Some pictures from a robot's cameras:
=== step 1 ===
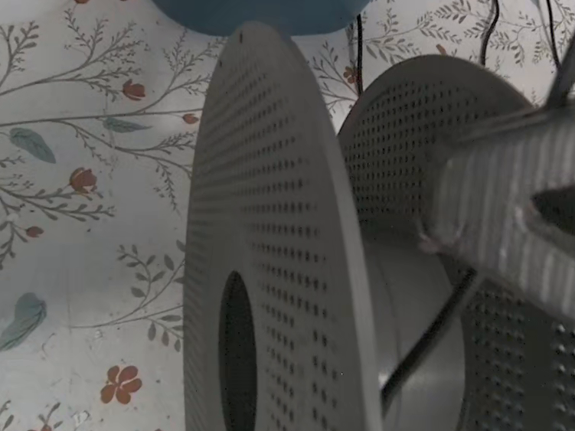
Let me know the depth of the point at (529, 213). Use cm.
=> 7.4
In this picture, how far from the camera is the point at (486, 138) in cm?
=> 7.5
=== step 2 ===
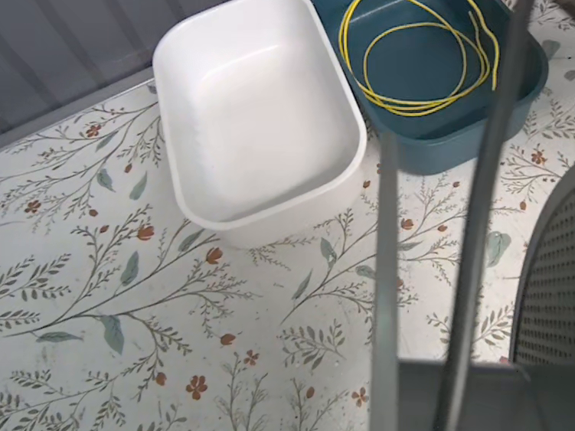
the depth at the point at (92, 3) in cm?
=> 57.4
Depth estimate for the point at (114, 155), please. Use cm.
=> 56.6
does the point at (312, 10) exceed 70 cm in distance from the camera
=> nope
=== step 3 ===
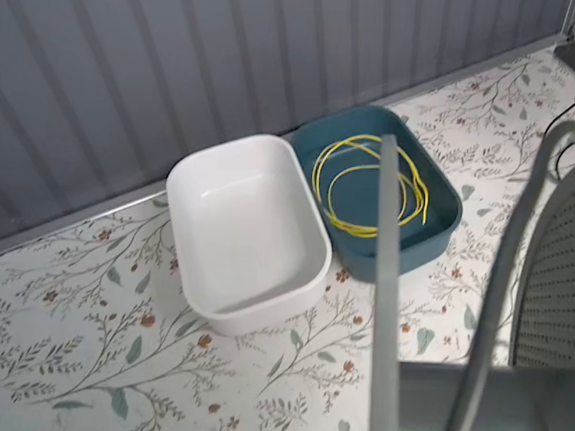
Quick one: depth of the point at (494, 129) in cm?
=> 76.4
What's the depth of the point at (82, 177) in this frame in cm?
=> 75.8
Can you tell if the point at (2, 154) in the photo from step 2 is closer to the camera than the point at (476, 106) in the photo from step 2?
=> nope
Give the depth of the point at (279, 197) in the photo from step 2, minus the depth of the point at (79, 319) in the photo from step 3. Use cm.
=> -16.7
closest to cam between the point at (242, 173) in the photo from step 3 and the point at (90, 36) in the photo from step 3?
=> point at (90, 36) in the photo from step 3
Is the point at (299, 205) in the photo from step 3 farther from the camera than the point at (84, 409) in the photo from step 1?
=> yep
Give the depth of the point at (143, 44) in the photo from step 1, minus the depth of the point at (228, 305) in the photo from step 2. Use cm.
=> -15.1
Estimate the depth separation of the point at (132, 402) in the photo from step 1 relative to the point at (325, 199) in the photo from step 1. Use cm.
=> 16.3
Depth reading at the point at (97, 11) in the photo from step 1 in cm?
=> 30.0
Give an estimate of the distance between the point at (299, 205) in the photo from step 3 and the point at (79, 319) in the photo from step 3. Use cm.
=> 28.2
